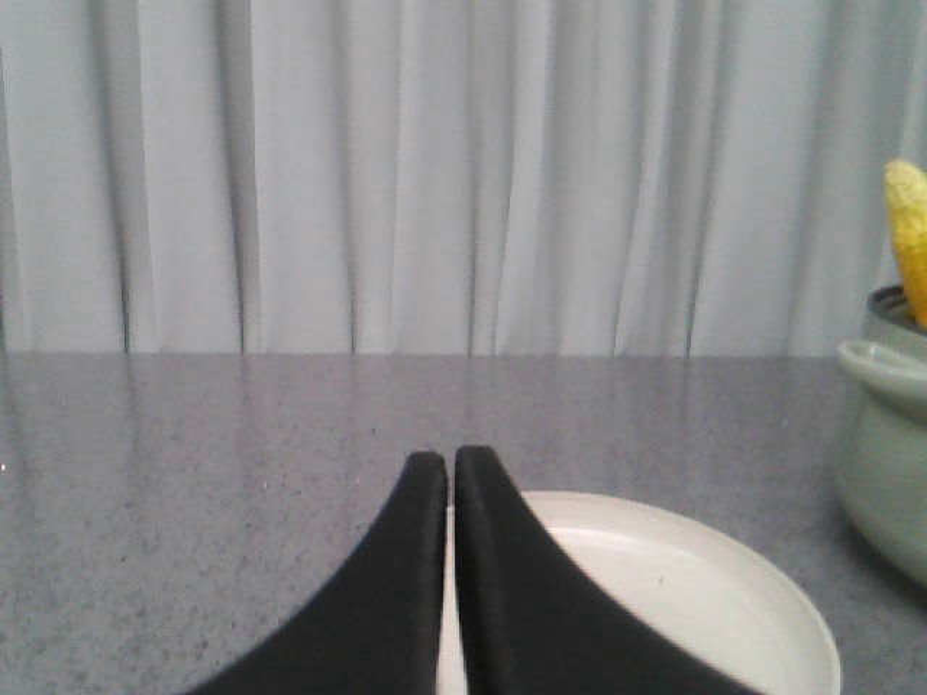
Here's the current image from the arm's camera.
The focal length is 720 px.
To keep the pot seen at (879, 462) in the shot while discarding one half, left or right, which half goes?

Left.

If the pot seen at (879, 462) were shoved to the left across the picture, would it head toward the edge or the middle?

The middle.

